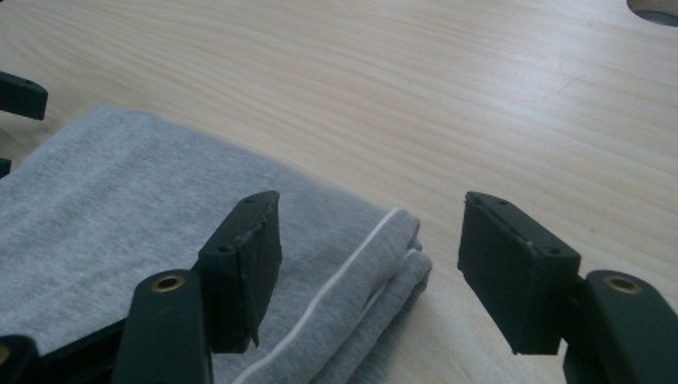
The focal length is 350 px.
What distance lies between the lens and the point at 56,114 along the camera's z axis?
0.822ft

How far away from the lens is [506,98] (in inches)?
8.12

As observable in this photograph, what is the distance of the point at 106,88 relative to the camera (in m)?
0.259

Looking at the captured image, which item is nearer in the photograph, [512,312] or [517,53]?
[512,312]

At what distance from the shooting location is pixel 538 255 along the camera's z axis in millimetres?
67

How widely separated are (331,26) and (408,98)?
0.099m

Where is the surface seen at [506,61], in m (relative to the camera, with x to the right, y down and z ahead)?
(0.108, -0.084, 0.223)

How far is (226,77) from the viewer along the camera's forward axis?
249 mm

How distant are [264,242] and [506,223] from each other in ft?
0.182

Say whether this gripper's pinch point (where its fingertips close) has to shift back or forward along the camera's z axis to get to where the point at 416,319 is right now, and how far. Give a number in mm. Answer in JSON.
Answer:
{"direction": "forward", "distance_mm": 34}

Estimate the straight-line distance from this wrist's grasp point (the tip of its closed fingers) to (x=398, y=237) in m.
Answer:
0.022

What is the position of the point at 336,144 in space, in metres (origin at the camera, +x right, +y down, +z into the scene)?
(-0.001, -0.027, 0.203)

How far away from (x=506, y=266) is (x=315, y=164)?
0.134 m

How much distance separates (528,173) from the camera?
17.7cm

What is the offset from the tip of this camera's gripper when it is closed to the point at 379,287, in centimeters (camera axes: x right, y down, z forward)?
(0.6, 2.8, 1.3)

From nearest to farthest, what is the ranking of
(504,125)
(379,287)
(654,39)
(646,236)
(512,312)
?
(512,312), (379,287), (646,236), (504,125), (654,39)

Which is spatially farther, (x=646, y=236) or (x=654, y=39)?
(x=654, y=39)

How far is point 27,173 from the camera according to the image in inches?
7.07

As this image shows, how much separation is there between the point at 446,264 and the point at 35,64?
1.176 feet

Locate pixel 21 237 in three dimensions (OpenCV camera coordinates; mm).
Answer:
(-148, 21, 161)

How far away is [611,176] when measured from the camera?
0.170 metres

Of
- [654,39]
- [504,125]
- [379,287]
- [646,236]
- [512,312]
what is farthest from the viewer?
[654,39]

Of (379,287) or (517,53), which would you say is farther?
(517,53)

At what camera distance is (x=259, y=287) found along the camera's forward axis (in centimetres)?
7.6

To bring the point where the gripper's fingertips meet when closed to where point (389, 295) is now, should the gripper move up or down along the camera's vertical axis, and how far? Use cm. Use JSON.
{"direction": "down", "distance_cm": 3.1}

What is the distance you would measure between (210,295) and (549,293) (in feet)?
0.216

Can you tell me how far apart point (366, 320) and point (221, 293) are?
0.235 feet
